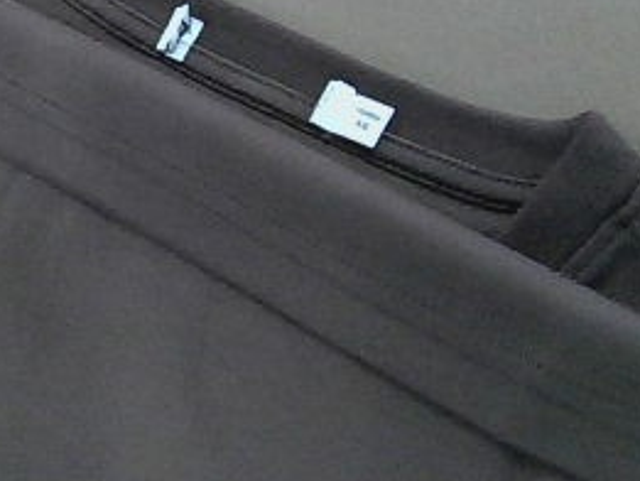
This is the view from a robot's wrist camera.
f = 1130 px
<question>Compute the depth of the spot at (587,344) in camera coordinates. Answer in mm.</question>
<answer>Around 282mm.</answer>
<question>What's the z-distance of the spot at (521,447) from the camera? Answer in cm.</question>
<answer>Around 28.9cm.</answer>
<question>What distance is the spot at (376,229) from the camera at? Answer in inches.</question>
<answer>Around 11.5in.</answer>
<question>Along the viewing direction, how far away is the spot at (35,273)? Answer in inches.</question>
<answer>Around 12.4in.</answer>
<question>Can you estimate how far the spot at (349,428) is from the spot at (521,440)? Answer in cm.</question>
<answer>Around 4.2cm.</answer>
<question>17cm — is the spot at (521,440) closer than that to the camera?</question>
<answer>No.</answer>
